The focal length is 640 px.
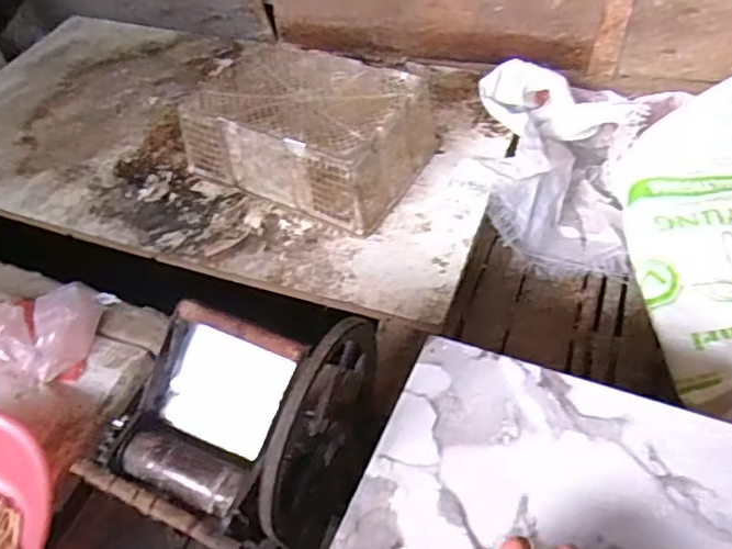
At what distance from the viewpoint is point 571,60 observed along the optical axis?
61.45 inches

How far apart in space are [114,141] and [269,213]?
1.733 ft

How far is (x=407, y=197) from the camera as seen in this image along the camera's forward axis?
1.326 meters

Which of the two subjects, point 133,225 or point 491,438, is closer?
point 491,438

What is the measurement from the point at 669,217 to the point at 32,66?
1.691m

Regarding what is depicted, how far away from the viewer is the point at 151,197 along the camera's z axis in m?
1.390

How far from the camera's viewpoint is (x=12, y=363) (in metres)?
1.112

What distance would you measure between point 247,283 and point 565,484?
2.340 ft

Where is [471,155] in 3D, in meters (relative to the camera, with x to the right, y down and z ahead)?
(0.223, -0.253, 1.370)

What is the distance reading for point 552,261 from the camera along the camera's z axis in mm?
1393

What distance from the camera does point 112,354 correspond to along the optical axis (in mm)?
1133

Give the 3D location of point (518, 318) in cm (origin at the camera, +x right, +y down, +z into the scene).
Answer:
(31.0, 9.0, 131.5)

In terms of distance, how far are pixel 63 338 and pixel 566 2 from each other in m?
1.301

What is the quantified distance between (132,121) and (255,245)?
0.611m

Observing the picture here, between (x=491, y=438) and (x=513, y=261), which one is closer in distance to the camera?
(x=491, y=438)

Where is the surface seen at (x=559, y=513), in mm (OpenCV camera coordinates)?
(195, 241, 654)

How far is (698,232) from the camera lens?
3.862 ft

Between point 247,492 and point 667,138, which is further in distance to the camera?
point 667,138

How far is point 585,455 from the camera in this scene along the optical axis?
0.696 meters

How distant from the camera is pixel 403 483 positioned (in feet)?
2.264

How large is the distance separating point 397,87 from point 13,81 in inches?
44.53

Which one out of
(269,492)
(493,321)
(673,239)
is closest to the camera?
(269,492)

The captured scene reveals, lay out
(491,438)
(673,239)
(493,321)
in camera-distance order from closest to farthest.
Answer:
(491,438) < (673,239) < (493,321)
